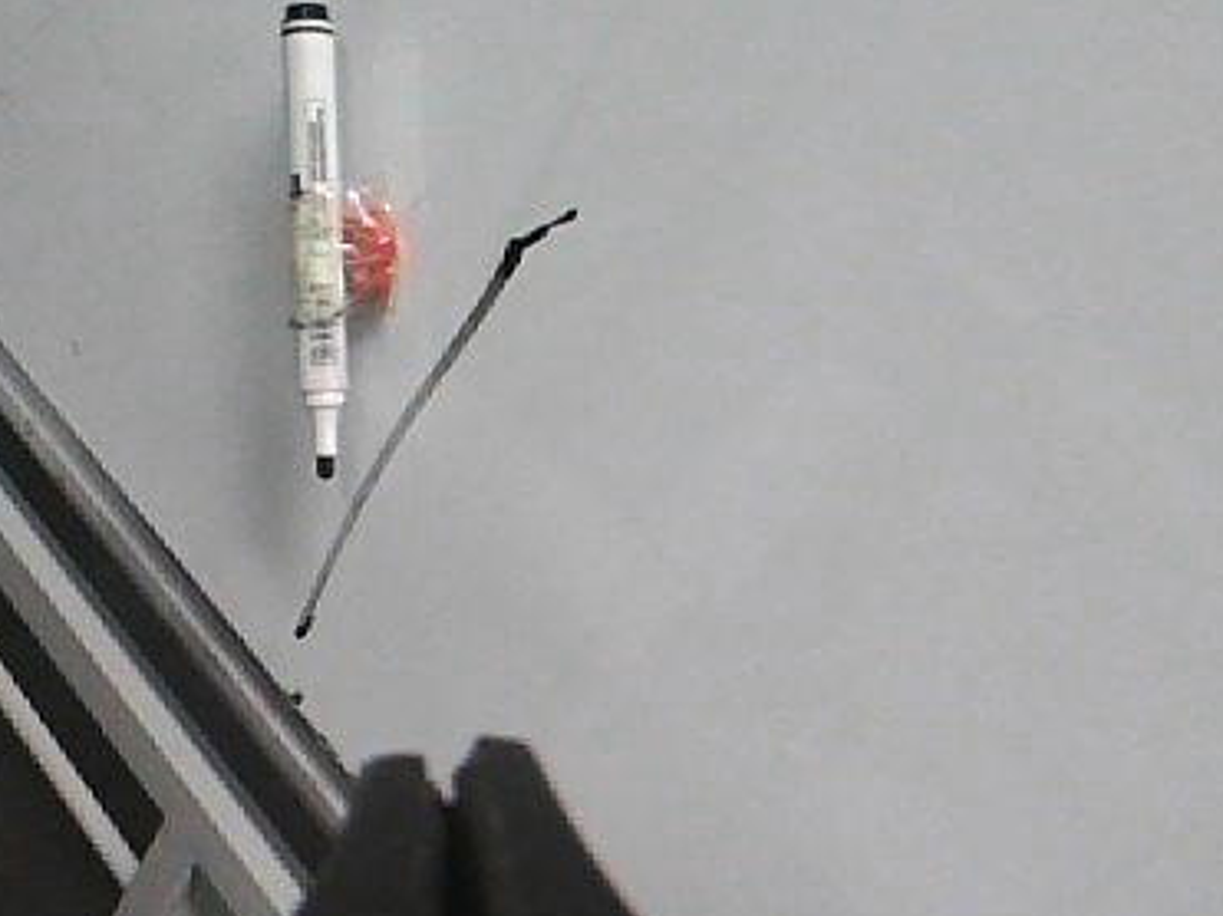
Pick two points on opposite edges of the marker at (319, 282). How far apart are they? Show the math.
Real span ~ 13.6 cm
Edges: (306, 4), (328, 474)
Span in the image = sqrt((328 - 306)**2 + (474 - 4)**2) = 471 px
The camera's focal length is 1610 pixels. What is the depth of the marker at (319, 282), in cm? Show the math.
Distance from the camera = focal length * real span / span in the image = 1610 * 13.6 / 471 = 46.5 cm
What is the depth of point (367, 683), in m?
0.493
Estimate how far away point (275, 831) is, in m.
0.531
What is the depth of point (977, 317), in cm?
36.0
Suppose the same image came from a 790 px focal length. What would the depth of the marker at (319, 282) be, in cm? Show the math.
Distance from the camera = focal length * real span / span in the image = 790 * 13.6 / 471 = 22.8 cm
